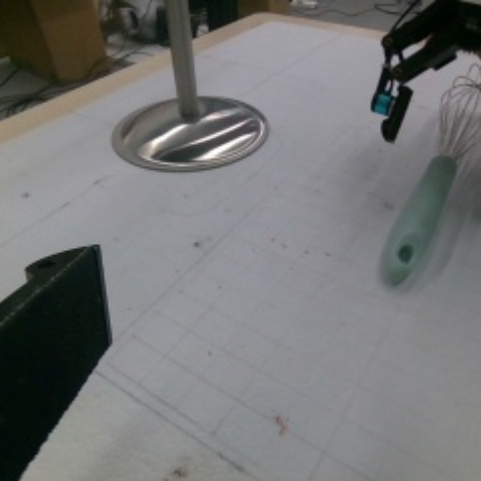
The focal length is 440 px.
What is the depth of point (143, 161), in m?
0.375
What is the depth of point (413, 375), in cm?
22.5
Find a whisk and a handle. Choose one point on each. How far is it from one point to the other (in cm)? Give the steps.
Whisk: pixel (473, 101), depth ≈ 47.4 cm
Handle: pixel (411, 231), depth ≈ 28.0 cm
Gap in the image plane ≈ 19.7 cm
Depth gap = 47.4 - 28.0 = 19.4 cm
Distance = sqrt(gap in the image plane^2 + depth gap^2) = sqrt(19.7^2 + 19.4^2) = 27.6 cm
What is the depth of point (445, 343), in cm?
24.0
